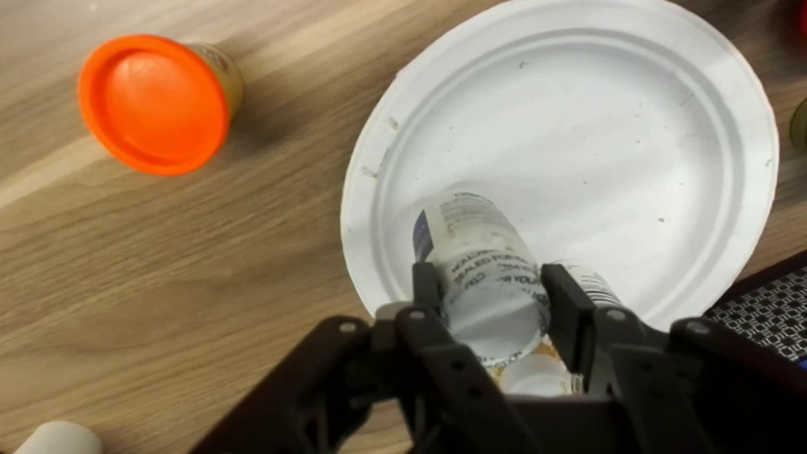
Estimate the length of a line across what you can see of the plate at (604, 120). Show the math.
Real size ≈ 20.4 cm
Edges: (354, 148), (778, 170)
Size in pixels = √((778 − 354)² + (170 − 148)²) = 425 px
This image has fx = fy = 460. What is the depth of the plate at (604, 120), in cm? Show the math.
Depth = focal length × real size ÷ size in pixels = 460 × 20.4 ÷ 425 = 22.1 cm
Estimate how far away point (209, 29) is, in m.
0.208
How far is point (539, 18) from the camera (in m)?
0.192
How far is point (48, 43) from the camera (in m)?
0.208
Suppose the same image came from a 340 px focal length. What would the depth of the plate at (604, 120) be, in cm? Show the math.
Depth = focal length × real size ÷ size in pixels = 340 × 20.4 ÷ 425 = 16.3 cm
